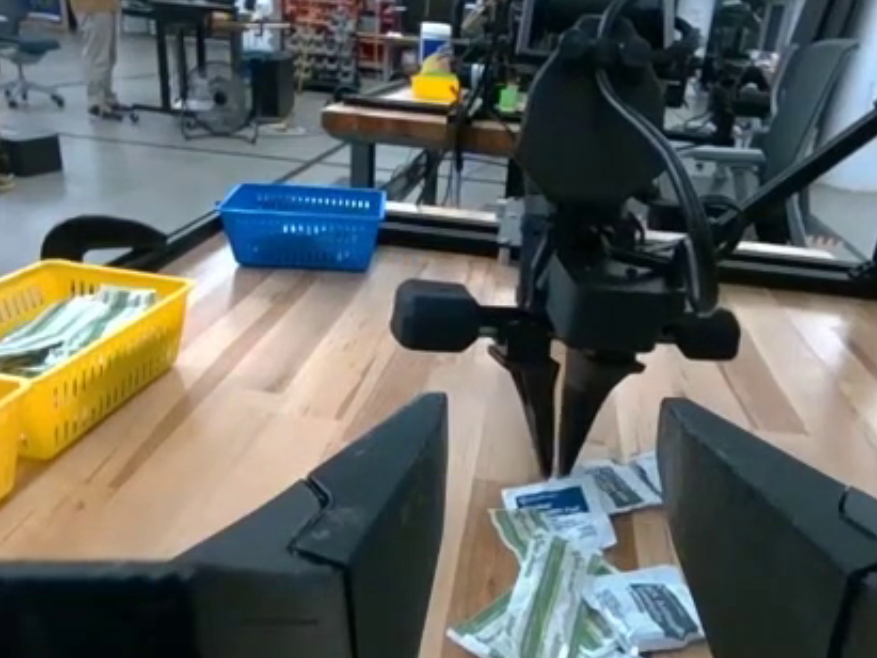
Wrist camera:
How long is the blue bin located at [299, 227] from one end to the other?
14.4cm

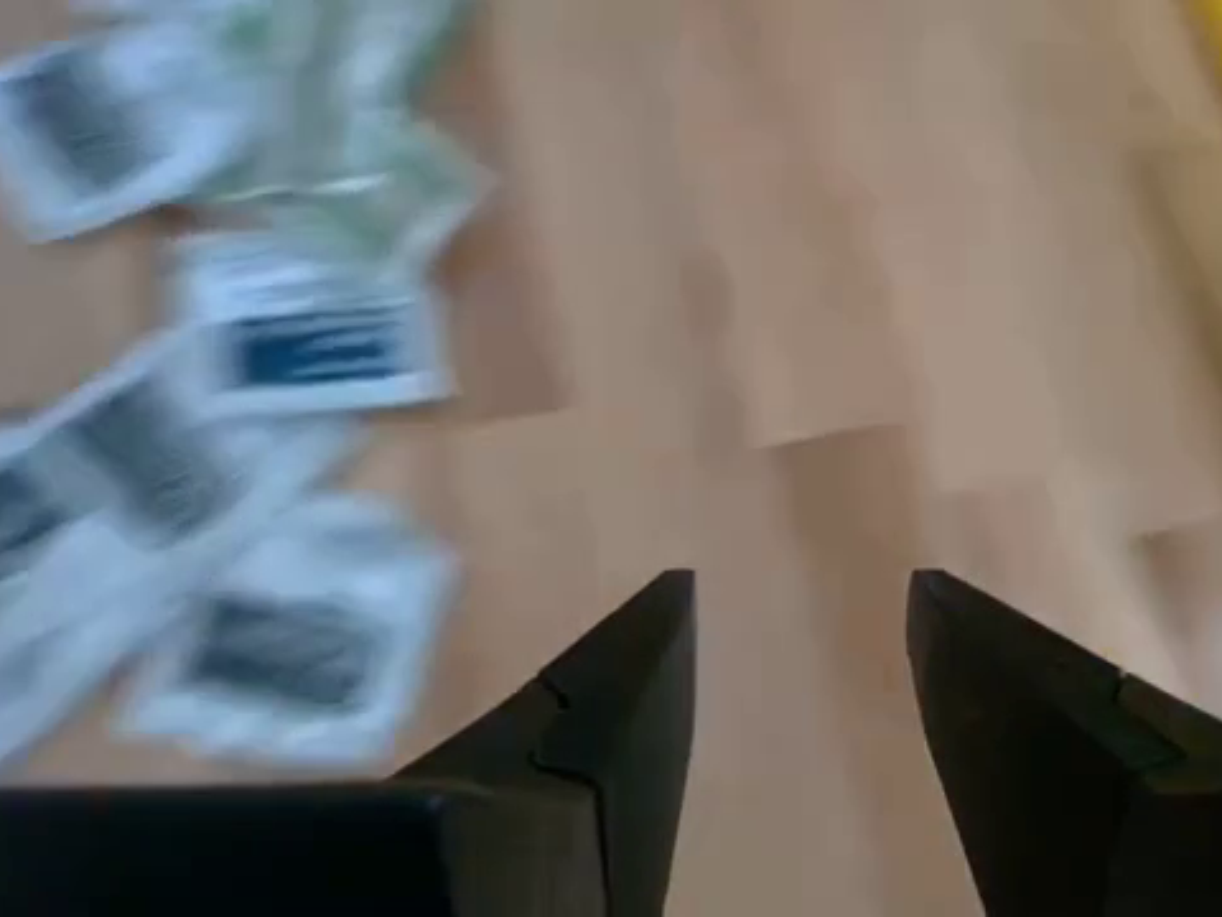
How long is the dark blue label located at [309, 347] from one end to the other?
3.4cm

